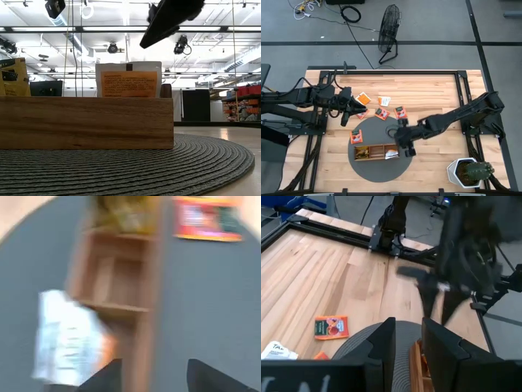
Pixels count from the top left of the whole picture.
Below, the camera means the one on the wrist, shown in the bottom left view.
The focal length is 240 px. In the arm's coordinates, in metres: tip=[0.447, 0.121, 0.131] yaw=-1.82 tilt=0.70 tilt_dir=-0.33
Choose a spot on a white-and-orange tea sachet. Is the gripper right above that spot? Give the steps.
White-and-orange tea sachet: pixel (68, 341)
Where the gripper would land: (141, 386)
Error right in the image ≈ -0.061 m
Error up in the image ≈ 0.035 m
Image right, in the arm's axes = (cos(yaw), sin(yaw)) = (cos(-1.82), sin(-1.82)) = (-0.247, -0.969)
Image up, in the arm's axes = (-sin(yaw), cos(yaw)) = (0.969, -0.247)
Move = error right × image right + error up × image up = -0.061 × (-0.247, -0.969) + 0.035 × (0.969, -0.247) = (0.049, 0.050) m
Goal = tip + move = (0.447, 0.121) + (0.049, 0.050) = (0.496, 0.171) m
Length of the move = √(0.049² + 0.050²) = 0.070 m
Lined up (within 0.02 m)? 0.070 ≥ 0.02, so no
